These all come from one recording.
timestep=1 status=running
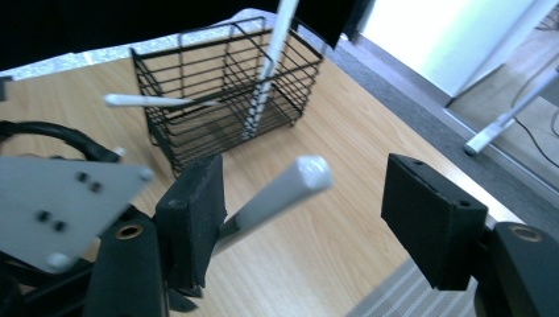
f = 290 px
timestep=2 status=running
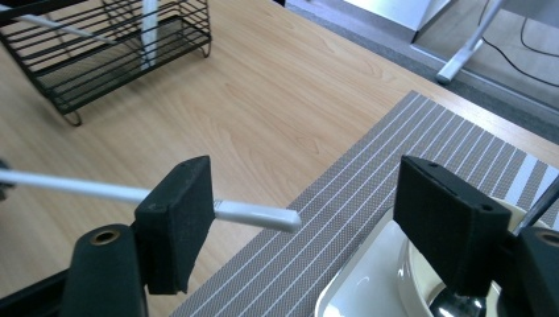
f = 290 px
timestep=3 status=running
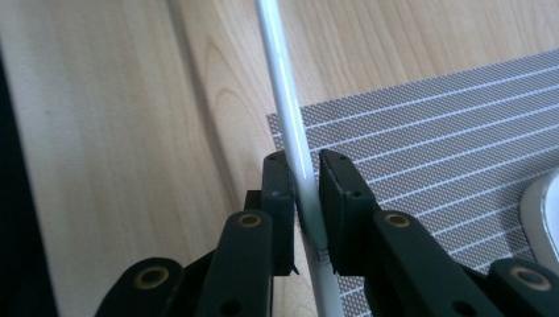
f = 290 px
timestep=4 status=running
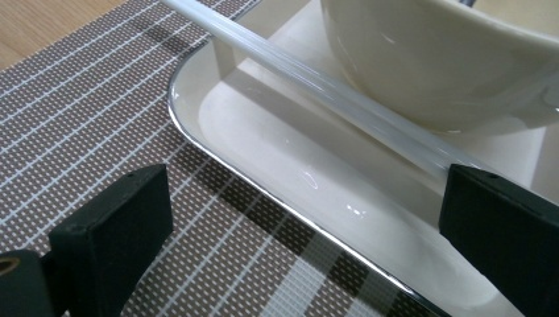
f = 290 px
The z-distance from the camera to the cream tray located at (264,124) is 12 centimeters.
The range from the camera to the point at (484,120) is 9 centimeters.
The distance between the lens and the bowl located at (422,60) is 8 centimeters.
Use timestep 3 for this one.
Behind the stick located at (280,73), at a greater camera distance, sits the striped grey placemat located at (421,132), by 8 centimeters.
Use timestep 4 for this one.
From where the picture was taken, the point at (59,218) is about 10 centimeters away.
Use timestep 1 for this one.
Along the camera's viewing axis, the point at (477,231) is 7 centimeters out.
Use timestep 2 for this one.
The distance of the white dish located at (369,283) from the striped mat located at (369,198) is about 8 centimeters.
